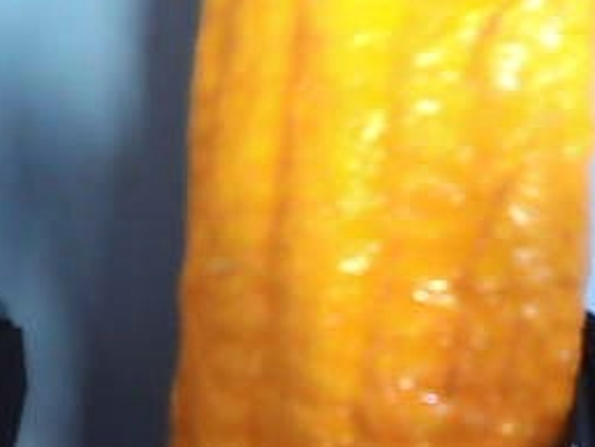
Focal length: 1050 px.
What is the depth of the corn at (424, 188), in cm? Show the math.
Actual size ≈ 4.4 cm
Endpoints: (187, 173), (592, 200)
Apparent size = √((592 − 187)² + (200 − 173)²) = 406 px
Distance from the camera = focal length × actual size ÷ apparent size = 1050 × 4.4 ÷ 406 = 11.4 cm
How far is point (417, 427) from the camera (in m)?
0.104
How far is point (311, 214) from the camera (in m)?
0.105
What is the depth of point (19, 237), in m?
0.139
